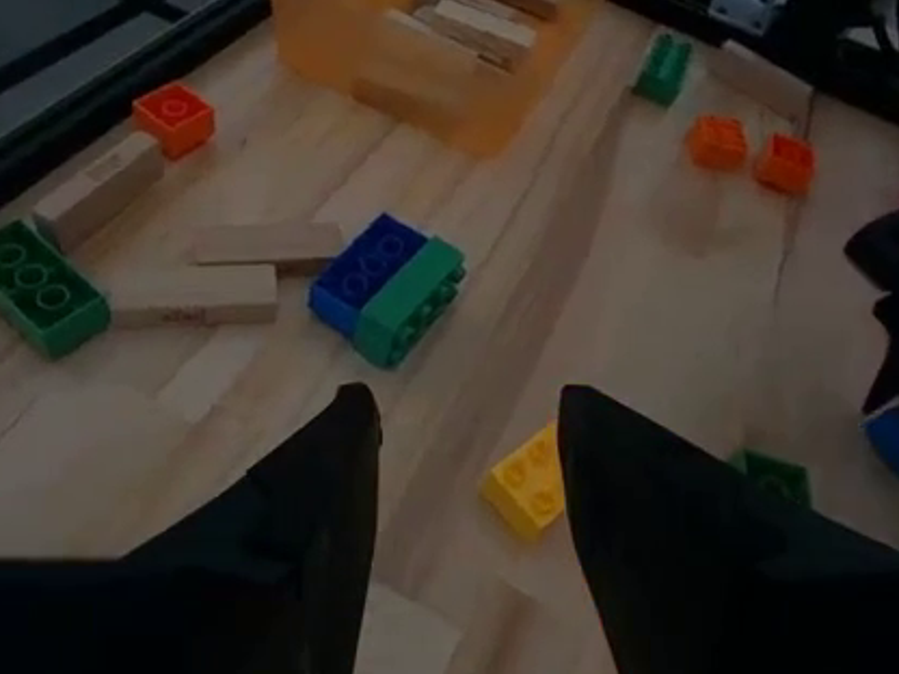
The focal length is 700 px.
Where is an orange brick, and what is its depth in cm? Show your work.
Location: (176, 115)
Edges: (153, 93), (200, 144)
Span in the image = √((200 − 153)² + (144 − 93)²) = 69 px
Actual span ≈ 3.9 cm
Depth = focal length × actual span / span in the image = 700 × 3.9 / 69 = 39.6 cm
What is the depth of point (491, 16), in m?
0.503
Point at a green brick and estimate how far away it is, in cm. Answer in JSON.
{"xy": [27, 279], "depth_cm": 31.4}
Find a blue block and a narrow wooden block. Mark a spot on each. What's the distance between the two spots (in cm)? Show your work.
Blue block: pixel (387, 245), depth ≈ 35.5 cm
Narrow wooden block: pixel (89, 199), depth ≈ 34.1 cm
Offset across the image ≈ 14.7 cm
Depth offset = 35.5 − 34.1 = 1.4 cm
Total distance = √(offset across the image² + depth offset²) = √(14.7² + 1.4²) = 14.8 cm
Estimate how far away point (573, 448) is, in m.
0.100
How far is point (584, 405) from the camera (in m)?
0.099
